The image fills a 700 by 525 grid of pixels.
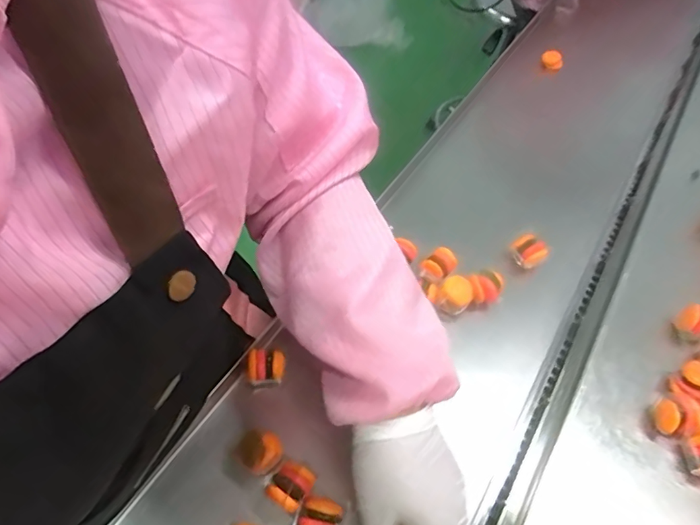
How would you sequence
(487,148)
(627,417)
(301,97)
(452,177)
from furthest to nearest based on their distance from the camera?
1. (452,177)
2. (487,148)
3. (627,417)
4. (301,97)

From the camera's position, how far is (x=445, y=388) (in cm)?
32.2

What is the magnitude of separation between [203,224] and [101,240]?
5.1 cm

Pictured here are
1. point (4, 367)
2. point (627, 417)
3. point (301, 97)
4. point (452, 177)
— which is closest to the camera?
point (4, 367)

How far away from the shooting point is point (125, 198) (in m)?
0.202

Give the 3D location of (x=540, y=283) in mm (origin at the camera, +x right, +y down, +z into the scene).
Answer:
(624, 71, 1606)

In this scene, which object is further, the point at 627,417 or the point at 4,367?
the point at 627,417

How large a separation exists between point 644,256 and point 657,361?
177mm

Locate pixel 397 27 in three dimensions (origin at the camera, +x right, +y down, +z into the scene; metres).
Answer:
(0.202, -0.996, 2.071)

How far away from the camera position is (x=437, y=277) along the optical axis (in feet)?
1.599

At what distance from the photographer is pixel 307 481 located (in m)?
0.373

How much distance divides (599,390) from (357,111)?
33.7cm

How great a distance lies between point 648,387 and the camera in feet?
1.490

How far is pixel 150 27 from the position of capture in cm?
19.2

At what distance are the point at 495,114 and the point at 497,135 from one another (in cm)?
6.5

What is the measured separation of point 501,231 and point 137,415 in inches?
62.35

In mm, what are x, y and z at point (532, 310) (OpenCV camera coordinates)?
(615, 162, 1650)

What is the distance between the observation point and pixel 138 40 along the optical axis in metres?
0.193

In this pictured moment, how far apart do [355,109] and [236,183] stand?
14.7 centimetres

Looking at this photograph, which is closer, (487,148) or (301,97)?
(301,97)

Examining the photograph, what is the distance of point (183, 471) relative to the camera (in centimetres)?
56.7

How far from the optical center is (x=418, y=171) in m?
1.826

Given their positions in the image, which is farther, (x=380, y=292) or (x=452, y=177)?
(x=452, y=177)
